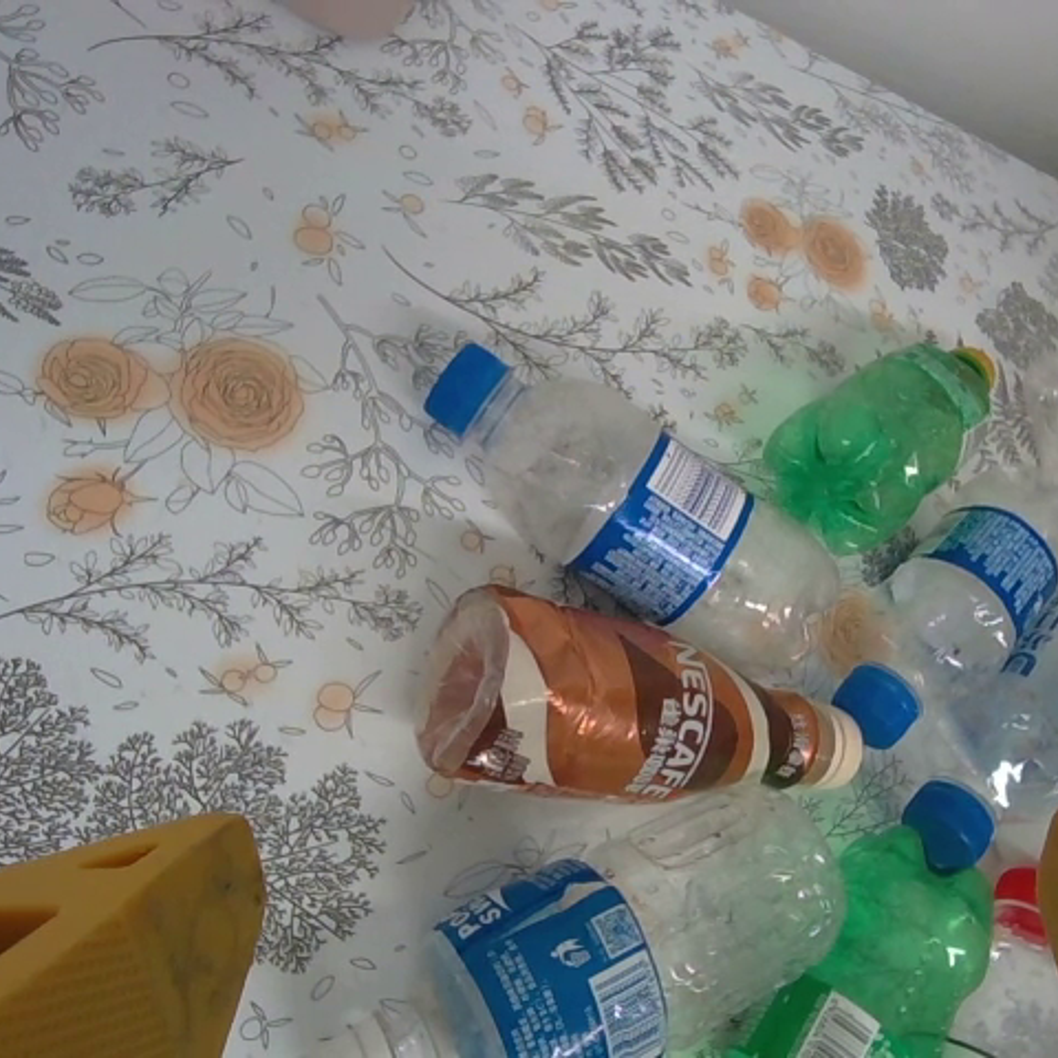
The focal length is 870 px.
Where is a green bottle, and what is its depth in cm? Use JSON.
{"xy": [854, 461], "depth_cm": 32.4}
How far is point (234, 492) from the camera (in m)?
0.275
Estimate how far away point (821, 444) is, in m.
0.327
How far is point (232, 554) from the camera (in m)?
0.270
